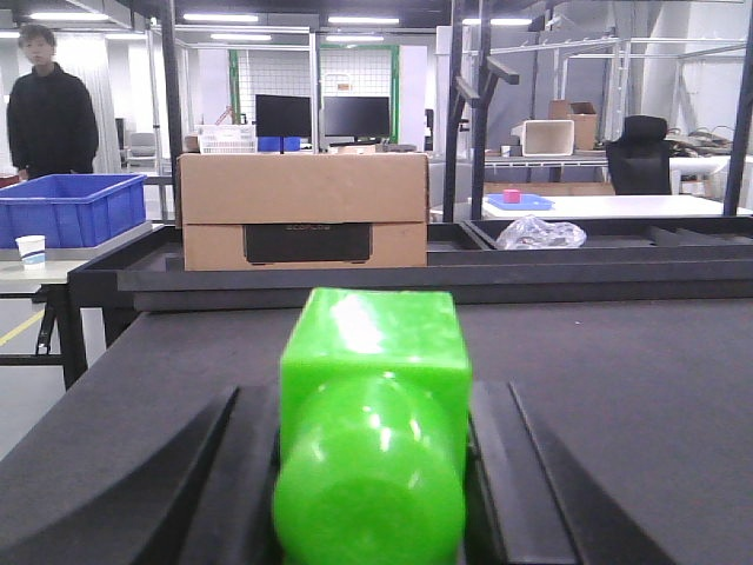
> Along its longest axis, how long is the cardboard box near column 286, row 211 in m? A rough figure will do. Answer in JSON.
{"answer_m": 0.4}
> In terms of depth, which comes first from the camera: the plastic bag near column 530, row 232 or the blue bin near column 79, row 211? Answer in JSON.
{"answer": "blue bin"}
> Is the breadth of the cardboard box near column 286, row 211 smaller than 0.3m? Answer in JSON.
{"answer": true}
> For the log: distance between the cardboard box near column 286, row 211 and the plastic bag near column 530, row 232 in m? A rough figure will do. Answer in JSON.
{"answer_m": 1.0}
